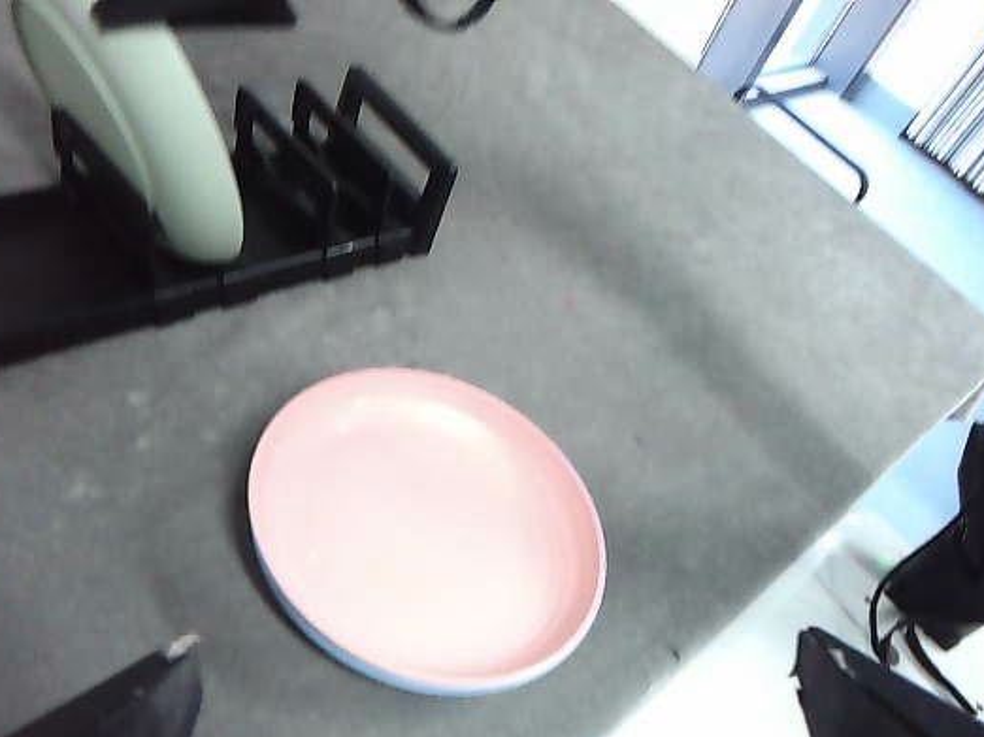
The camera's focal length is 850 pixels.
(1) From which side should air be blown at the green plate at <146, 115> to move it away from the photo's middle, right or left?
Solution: right
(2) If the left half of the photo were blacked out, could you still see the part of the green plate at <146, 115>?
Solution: no
